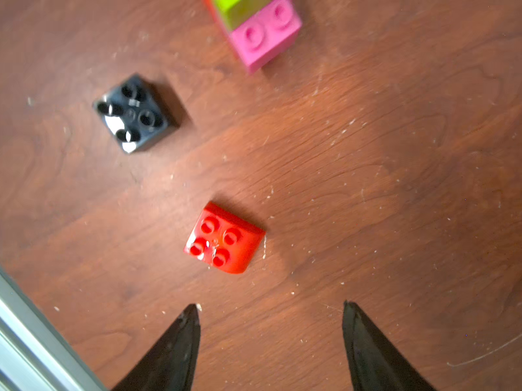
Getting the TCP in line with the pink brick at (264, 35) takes zero inches left and four inches up.
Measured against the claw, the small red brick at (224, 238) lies left.
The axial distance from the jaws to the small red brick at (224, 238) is two inches.
